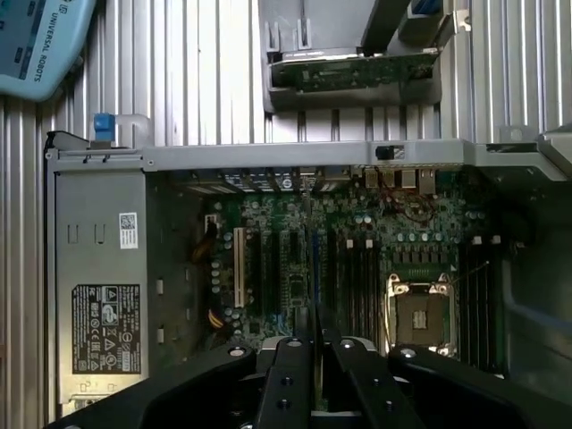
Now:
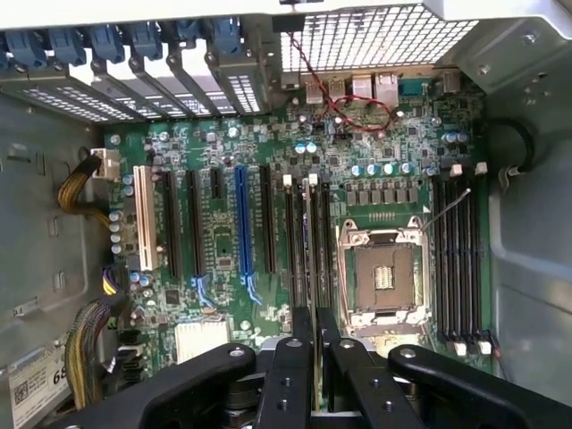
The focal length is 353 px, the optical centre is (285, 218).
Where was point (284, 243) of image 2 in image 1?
[343, 290]
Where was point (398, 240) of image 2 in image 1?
[431, 291]
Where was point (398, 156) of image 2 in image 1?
[432, 227]
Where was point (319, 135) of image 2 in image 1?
[372, 209]
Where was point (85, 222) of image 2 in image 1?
[197, 270]
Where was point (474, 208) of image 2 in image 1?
[490, 269]
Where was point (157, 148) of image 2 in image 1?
[249, 214]
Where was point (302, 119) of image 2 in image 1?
[362, 198]
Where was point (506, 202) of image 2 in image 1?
[514, 266]
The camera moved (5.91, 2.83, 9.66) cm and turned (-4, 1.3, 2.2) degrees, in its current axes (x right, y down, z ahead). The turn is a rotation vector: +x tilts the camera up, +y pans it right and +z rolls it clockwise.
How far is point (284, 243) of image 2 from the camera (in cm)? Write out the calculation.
Match in image 1: (343, 290)
Lens distortion: small
With the camera's turn undone = (343, 290) rotated by (4, -1.3, -2.2) degrees = (336, 262)
Shift in x = 336 - 284 = 52 px
Pixels from centre = 336 - 285 = 51 px
Depth = (focal length * move right - pixels from centre * move ahead) / shift = (353 * 5.91 - 51 * 9.66) / 52 = (2086.23 - 492.66) / 52 = 1593.57 / 52 = 30.6 cm
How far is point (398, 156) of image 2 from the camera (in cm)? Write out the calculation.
Match in image 1: (432, 227)
Lens distortion: small
With the camera's turn undone = (432, 227) rotated by (4, -1.3, -2.2) degrees = (423, 197)
Shift in y = 197 - 156 = 41 px
Pixels from centre = 197 - 218 = -21 px
Depth = (focal length * move down - pixels from centre * move ahead) / shift = (353 * 2.83 - (-21) * 9.66) / 41 = (998.99 - (-202.86)) / 41 = 1201.85 / 41 = 29.3 cm
